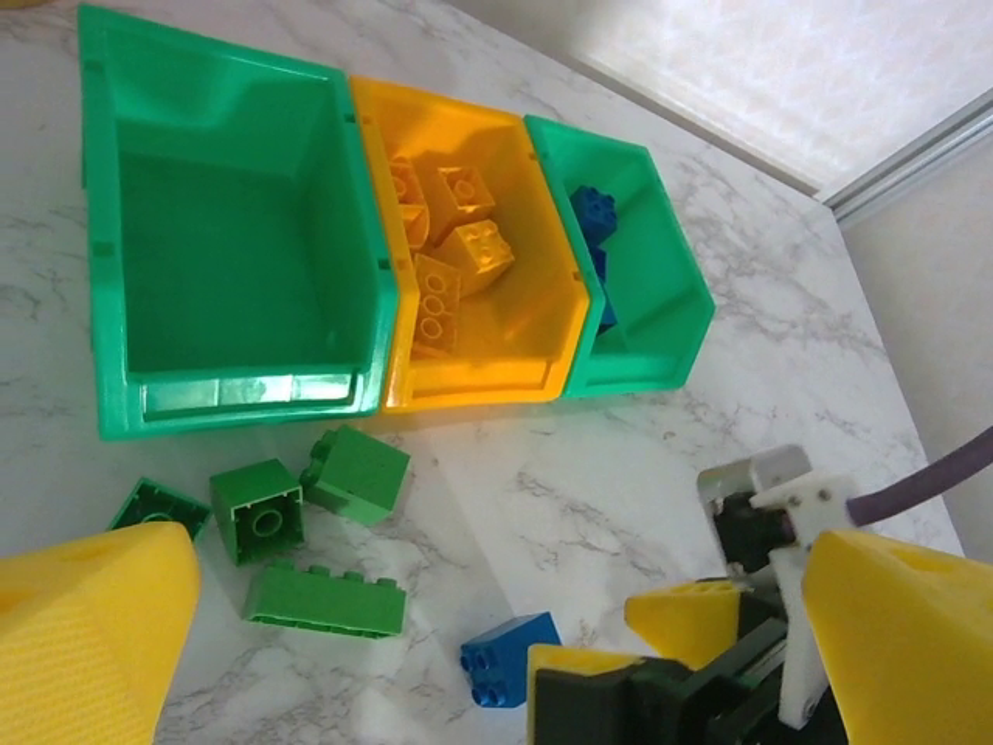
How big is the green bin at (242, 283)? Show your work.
True size ≈ 18.0 cm
Endpoints: (230, 46), (249, 422)
Apparent size = √((249 − 230)² + (422 − 46)²) = 376 px
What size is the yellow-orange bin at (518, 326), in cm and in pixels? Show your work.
True size ≈ 18.1 cm
Endpoints: (461, 103), (491, 403)
Apparent size = √((491 − 461)² + (403 − 103)²) = 301 px
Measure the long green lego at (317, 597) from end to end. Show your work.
True size ≈ 6.6 cm
Endpoints: (250, 588), (403, 610)
Apparent size = √((403 − 250)² + (610 − 588)²) = 155 px
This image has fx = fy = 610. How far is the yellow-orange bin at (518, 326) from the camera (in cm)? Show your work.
Depth = focal length × true size ÷ apparent size = 610 × 18.1 ÷ 301 = 36.7 cm
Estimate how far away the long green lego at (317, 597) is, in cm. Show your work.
Depth = focal length × true size ÷ apparent size = 610 × 6.6 ÷ 155 = 26.0 cm
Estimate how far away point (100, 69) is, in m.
0.251
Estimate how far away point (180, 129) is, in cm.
31.6
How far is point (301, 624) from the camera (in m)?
0.262
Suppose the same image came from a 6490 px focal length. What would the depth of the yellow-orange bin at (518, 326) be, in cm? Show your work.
Depth = focal length × true size ÷ apparent size = 6490 × 18.1 ÷ 301 = 390.3 cm
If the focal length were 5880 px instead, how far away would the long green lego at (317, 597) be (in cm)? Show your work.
Depth = focal length × true size ÷ apparent size = 5880 × 6.6 ÷ 155 = 250.4 cm
